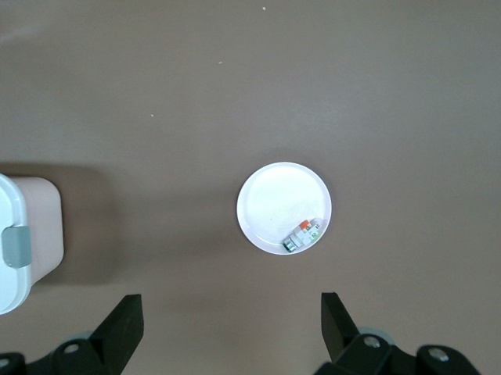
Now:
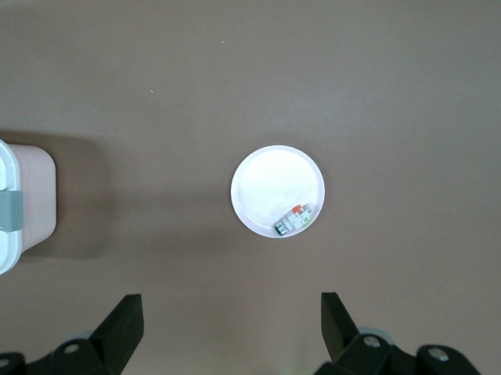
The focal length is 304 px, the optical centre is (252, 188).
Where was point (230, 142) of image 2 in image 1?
[233, 161]
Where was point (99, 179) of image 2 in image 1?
[104, 205]
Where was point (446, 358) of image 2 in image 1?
on the gripper
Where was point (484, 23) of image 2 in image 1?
[482, 27]
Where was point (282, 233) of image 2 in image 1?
[291, 250]
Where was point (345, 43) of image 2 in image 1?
[343, 55]
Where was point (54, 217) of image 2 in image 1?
[61, 246]
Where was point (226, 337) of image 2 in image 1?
[240, 356]
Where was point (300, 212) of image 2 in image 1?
[308, 227]
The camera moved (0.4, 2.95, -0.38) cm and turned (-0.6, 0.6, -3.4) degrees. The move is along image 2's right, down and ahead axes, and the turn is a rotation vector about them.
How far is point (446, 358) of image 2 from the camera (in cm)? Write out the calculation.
Match in image 1: it moves with the camera, so can't triangulate
Depth by eye: about 9.2 cm
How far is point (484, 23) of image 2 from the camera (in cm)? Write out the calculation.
Match in image 1: (482, 27)
Lens distortion: small
Without the rotation = (482, 27) rotated by (0.6, -0.6, 3.4) degrees = (487, 38)
Disparity in y = 38 - 23 = 15 px
Pixels from centre = 38 - 188 = -150 px
Depth = (focal length * move down - pixels from centre * move ahead) / disparity = (304 * 2.95 - (-150) * (-0.38)) / 15 = (896.8 - 57) / 15 = 839.8 / 15 = 56.0 cm
